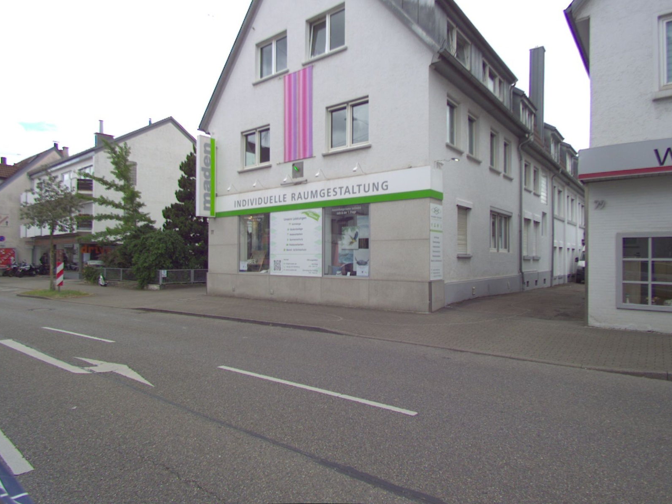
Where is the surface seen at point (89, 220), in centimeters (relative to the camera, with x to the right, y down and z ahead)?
(-1579, -198, 2613)

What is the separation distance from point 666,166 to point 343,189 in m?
7.57

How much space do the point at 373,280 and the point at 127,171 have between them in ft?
70.5

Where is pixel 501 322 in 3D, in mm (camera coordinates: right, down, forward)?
(3648, 1518, 9453)

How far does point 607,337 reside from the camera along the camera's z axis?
7941 millimetres

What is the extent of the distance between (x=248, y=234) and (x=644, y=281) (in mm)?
12356

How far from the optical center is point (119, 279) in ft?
72.1

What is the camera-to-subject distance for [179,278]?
20.9m

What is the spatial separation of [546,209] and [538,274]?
3.68m

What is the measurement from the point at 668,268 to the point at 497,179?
629 centimetres

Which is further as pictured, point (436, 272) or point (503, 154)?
point (503, 154)

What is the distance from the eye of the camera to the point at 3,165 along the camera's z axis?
46.4m

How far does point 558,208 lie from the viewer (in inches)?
1032

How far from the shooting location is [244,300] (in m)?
14.8

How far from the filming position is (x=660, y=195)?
8318 millimetres

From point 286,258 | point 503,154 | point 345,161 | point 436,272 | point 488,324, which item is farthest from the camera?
point 503,154

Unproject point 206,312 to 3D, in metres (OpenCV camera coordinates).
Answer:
(-3.78, 1.71, 12.04)

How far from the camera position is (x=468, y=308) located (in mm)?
11706

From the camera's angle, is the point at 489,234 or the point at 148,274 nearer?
the point at 489,234

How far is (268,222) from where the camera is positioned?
54.2ft

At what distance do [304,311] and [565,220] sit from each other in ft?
71.2

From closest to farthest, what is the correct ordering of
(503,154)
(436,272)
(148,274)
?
(436,272) < (503,154) < (148,274)

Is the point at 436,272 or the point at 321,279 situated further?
the point at 321,279
